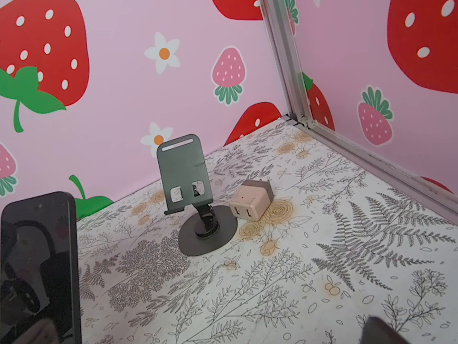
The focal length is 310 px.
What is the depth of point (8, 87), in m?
0.512
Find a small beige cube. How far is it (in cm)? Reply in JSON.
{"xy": [253, 199], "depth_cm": 38.0}
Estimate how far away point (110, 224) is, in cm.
51.4
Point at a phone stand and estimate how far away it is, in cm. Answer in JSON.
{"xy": [207, 231], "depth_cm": 39.4}
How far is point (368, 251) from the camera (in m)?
0.292
